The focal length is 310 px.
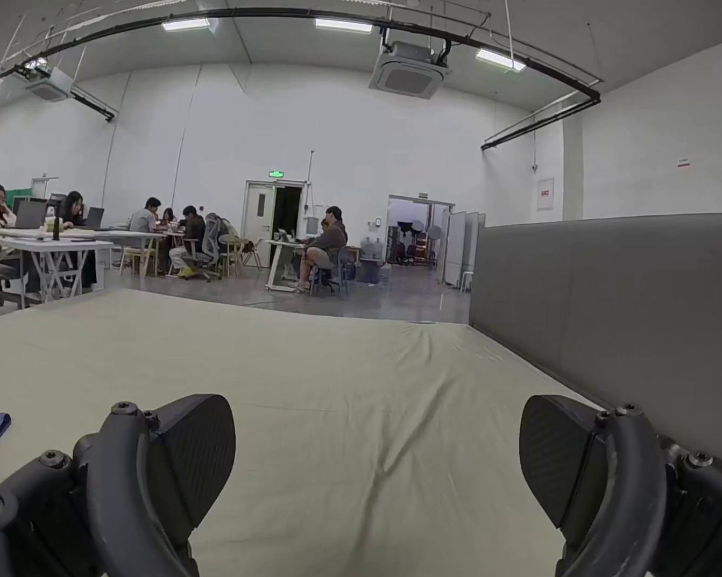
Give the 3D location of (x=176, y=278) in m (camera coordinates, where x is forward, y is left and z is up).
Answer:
(4.564, 3.096, 0.106)

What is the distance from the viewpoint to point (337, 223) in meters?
4.450

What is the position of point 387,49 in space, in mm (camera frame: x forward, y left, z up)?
(3238, -325, 3178)

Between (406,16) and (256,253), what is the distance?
5.772 m

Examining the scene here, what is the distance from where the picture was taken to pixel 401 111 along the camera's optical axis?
22.469ft

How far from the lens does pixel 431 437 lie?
57.2cm

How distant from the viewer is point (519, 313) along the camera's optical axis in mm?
1069

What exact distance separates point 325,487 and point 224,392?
0.365 m

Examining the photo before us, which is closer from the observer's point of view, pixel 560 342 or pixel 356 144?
pixel 560 342

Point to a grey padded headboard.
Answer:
(652, 318)

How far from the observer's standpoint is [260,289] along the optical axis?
4561 mm

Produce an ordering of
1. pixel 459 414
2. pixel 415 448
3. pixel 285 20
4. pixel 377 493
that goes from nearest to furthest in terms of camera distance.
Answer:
pixel 377 493, pixel 415 448, pixel 459 414, pixel 285 20

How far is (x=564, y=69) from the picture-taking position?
430.4 centimetres

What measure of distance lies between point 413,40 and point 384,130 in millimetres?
2440

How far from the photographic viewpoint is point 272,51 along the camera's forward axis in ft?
18.632

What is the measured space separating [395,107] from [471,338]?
7340 millimetres

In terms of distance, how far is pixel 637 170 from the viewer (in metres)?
4.494

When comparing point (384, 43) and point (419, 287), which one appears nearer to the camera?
point (384, 43)
